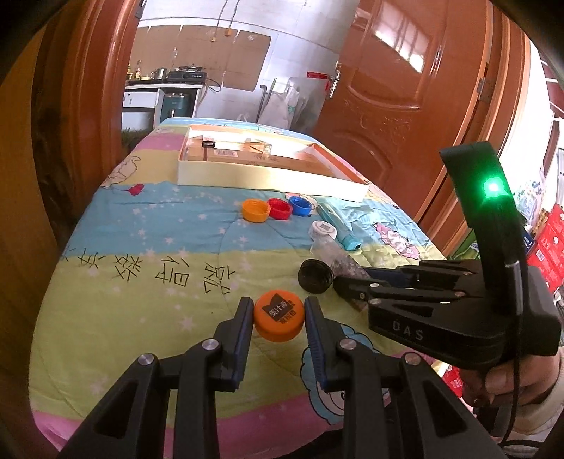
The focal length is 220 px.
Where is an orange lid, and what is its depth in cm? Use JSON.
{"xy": [279, 319], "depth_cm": 11.5}
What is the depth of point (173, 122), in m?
0.501
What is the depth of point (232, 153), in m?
0.348
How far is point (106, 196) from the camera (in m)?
0.184
